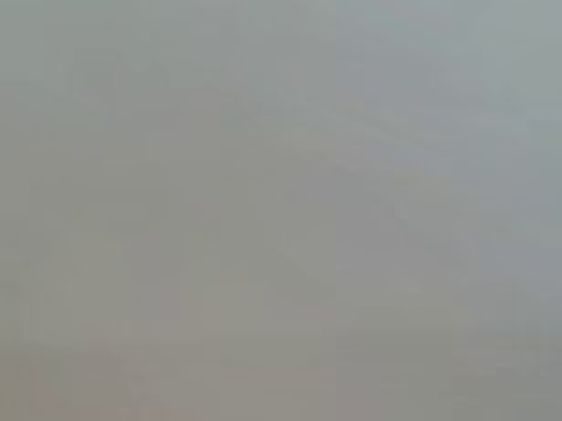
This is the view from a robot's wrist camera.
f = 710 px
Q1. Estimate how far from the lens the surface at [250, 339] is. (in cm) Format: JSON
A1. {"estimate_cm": 34.5}

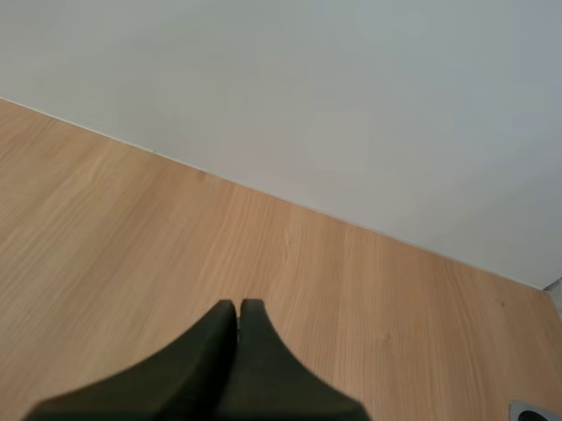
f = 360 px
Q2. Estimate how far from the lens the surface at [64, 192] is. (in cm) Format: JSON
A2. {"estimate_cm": 40.1}

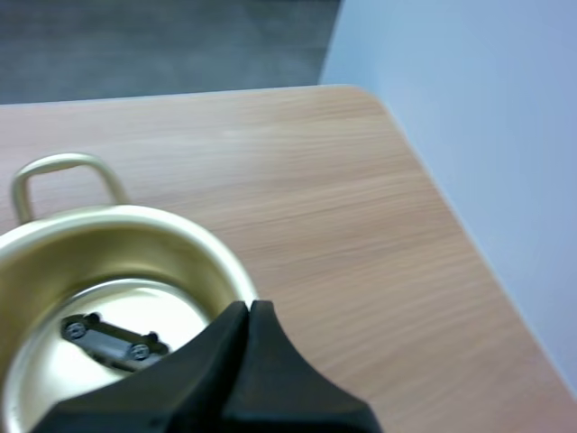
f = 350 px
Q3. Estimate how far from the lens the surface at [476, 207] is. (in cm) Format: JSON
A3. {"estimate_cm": 33.2}

